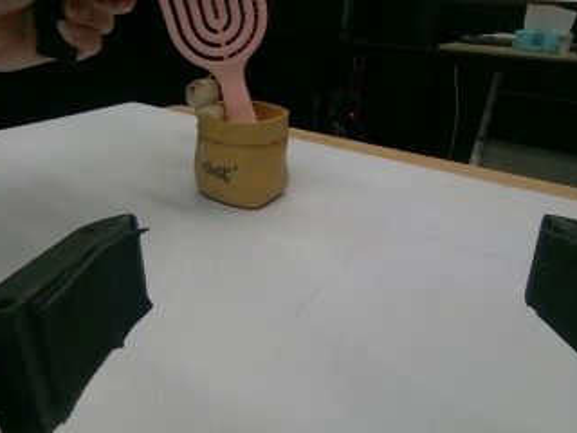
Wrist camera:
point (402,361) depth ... 19.7 centimeters
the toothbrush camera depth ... Not in frame
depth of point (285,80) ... 172.4 centimeters
